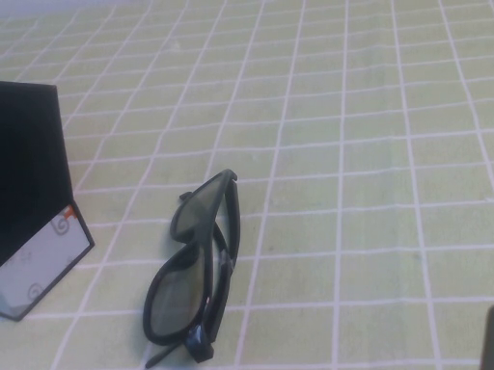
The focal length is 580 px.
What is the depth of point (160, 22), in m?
0.65
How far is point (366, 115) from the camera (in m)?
0.44
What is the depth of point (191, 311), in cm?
31.6
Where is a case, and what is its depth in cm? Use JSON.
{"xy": [38, 260], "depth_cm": 33.8}
